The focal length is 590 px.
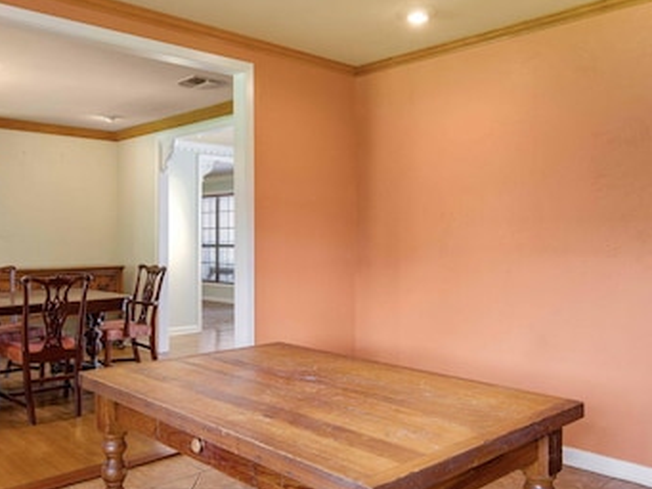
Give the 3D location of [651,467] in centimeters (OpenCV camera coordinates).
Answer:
(154, 106, 296)

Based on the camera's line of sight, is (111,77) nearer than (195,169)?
Yes

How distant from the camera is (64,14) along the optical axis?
108 inches

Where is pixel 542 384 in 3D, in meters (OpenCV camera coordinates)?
(1.15, 0.75, 3.30)

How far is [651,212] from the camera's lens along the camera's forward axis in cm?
294

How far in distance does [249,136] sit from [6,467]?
2224mm

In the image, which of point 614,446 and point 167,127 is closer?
point 614,446

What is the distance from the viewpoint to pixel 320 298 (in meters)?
3.92

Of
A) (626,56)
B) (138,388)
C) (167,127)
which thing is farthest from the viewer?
(167,127)

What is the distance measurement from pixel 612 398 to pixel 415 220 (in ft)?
4.81

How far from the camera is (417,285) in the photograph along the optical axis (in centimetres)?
384

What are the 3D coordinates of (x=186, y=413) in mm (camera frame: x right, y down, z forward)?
(-366, 439, 1527)

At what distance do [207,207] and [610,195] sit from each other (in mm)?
8596

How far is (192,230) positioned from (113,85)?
9.62ft

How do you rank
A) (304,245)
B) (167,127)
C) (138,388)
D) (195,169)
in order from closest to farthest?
(138,388)
(304,245)
(167,127)
(195,169)

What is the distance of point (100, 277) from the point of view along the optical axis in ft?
20.9

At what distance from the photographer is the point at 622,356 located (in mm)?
3032

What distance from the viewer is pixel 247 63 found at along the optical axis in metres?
3.51

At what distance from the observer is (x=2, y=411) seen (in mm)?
3909

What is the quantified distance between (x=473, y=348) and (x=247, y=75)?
2.11m

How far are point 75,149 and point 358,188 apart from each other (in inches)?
150

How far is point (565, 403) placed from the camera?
1647 mm

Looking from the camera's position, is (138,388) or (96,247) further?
(96,247)
